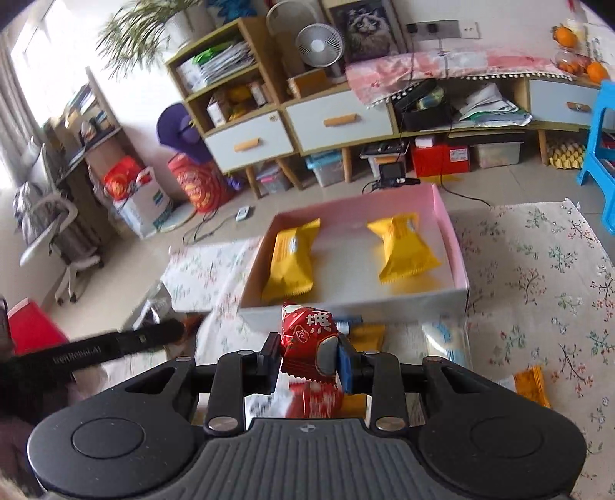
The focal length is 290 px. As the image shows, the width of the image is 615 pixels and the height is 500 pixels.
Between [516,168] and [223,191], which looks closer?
[516,168]

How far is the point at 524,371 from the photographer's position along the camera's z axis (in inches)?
7.77

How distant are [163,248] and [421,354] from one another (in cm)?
147.1

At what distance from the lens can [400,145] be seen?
3.163 feet

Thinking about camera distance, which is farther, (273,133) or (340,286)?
(273,133)

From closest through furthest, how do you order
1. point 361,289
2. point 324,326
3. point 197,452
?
point 197,452 < point 324,326 < point 361,289

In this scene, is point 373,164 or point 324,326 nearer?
point 324,326

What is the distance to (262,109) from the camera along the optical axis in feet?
3.212

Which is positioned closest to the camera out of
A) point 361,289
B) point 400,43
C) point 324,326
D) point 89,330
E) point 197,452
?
point 197,452

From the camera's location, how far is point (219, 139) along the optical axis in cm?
107.3

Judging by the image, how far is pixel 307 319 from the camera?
129mm

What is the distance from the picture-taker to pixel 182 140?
1138mm

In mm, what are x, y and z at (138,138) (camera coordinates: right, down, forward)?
(-1085, -849, 1437)

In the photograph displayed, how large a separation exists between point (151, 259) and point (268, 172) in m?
0.795

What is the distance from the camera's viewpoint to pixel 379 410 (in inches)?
2.46

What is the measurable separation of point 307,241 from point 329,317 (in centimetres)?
26.5

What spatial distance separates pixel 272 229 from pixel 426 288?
0.788 ft

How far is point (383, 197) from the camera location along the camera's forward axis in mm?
395

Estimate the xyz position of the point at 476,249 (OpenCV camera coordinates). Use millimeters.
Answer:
(213, -28, 318)

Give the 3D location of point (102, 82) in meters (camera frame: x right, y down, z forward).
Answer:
(-1.299, -1.187, 1.128)

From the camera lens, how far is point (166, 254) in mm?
1351

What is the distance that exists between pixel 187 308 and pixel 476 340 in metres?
0.416

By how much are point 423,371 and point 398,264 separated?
0.739 feet
